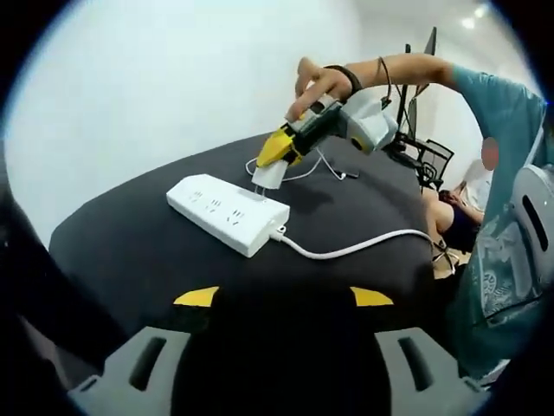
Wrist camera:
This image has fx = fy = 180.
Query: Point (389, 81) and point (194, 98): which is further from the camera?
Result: point (194, 98)
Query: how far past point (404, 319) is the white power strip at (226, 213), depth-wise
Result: 17.9 centimetres
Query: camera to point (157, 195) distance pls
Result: 32.7 centimetres
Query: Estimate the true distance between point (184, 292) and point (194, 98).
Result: 55.3 centimetres
